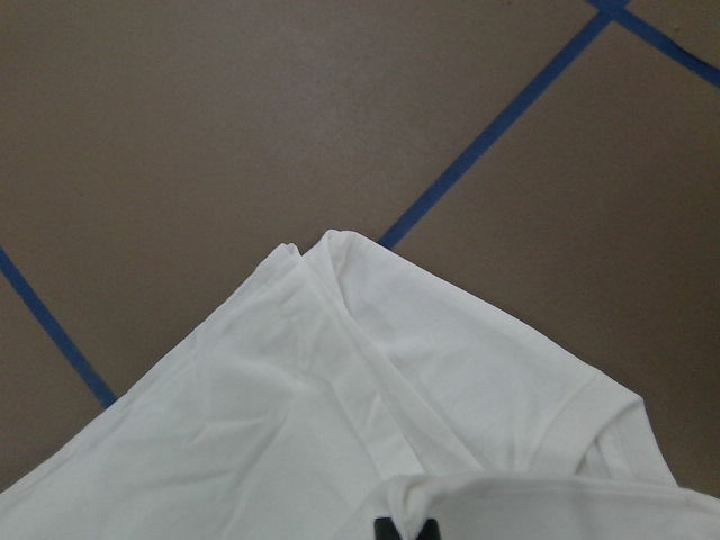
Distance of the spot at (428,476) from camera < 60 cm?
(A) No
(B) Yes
B
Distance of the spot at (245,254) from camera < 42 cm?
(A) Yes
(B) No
A
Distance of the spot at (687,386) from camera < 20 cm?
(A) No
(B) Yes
A
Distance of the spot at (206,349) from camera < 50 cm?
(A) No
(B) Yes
B
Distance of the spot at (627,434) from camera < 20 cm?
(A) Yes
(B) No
B
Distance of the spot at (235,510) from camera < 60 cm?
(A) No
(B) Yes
B
